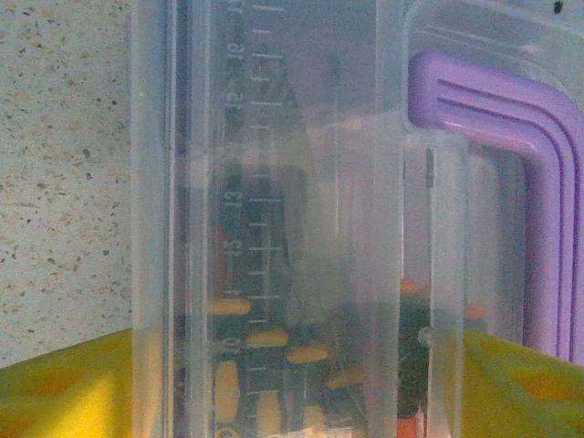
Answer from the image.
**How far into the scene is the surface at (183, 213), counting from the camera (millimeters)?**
73 millimeters.

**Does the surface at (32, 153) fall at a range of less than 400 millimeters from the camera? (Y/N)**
Y.

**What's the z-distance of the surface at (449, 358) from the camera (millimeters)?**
85 millimeters.

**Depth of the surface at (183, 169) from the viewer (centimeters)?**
7.3 centimeters.

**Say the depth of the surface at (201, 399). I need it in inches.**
2.9 inches.

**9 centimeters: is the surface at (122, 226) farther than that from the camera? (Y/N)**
Y.

